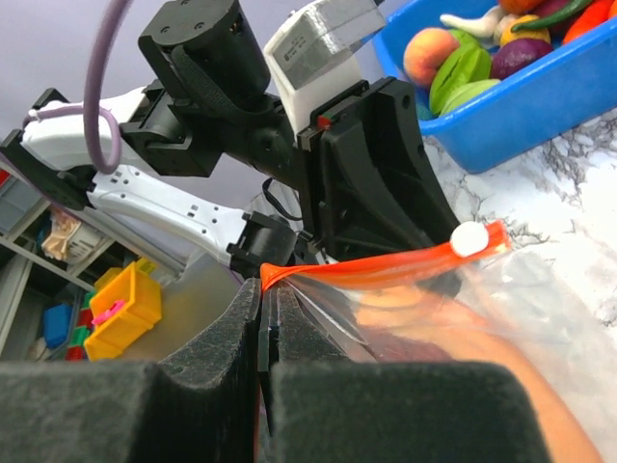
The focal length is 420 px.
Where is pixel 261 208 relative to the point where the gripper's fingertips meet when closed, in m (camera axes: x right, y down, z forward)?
(-0.077, -0.063, 0.662)

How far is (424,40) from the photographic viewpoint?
1.916ft

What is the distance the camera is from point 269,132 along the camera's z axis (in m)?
0.277

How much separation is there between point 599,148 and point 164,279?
30.67 inches

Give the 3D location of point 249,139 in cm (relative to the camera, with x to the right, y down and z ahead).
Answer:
(-4.2, -6.4, 29.1)

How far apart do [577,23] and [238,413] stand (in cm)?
62.8

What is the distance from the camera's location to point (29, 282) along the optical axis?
8.443 feet

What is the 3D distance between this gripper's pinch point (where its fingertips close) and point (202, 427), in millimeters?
98

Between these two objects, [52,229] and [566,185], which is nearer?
[566,185]

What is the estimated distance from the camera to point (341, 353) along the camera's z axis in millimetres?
79

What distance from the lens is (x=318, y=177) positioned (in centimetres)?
24.9

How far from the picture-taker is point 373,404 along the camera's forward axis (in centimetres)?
3.2

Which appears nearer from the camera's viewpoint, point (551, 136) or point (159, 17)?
point (159, 17)

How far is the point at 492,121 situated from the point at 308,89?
320 mm

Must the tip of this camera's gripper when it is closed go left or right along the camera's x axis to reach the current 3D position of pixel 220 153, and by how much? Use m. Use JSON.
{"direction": "left", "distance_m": 0.057}

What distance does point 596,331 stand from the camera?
0.376 meters

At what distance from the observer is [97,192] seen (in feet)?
1.617

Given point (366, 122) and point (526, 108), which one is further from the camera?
point (526, 108)

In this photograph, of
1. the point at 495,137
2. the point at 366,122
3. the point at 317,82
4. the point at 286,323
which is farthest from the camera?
the point at 495,137

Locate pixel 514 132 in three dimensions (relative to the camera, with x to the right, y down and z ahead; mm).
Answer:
(234, -113, 488)

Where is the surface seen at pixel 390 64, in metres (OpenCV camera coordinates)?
(0.113, -0.231, 0.583)

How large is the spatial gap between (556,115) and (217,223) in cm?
40.8

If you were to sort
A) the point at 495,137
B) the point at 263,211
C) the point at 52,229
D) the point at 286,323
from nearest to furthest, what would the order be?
the point at 286,323
the point at 495,137
the point at 263,211
the point at 52,229

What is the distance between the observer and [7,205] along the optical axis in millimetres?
2075

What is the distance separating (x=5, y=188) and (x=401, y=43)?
2.175 meters

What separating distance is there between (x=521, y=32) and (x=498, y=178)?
0.664ft

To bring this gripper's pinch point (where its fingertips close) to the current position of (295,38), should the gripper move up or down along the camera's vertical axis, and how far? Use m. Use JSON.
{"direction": "up", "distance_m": 0.109}
